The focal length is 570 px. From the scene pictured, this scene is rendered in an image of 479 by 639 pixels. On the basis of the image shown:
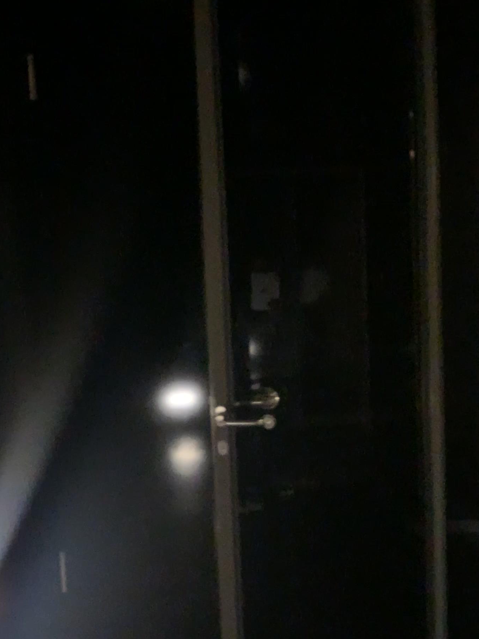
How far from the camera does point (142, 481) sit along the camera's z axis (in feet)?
7.00

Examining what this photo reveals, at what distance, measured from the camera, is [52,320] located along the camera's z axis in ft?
7.00

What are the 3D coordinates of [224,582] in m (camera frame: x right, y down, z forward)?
(-0.05, 0.93, 2.04)

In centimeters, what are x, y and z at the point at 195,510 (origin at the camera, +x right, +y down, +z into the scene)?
(-16, 70, 211)

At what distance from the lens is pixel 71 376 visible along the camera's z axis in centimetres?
214

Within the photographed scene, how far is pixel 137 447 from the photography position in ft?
6.97

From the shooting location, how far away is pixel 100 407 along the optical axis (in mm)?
2133

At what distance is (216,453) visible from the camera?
1.86 m

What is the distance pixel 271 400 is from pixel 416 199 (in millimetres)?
809

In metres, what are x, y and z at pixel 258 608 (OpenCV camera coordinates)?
(0.07, 1.05, 2.10)

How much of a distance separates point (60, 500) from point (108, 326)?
27.8 inches

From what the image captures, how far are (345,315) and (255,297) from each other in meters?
0.32

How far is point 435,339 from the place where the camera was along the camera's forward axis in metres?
1.88

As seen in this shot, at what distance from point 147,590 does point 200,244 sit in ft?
4.31

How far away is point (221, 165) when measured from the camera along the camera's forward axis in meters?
1.76

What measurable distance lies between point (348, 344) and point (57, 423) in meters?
1.13

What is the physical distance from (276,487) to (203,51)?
1.48m

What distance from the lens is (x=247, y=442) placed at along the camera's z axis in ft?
6.69
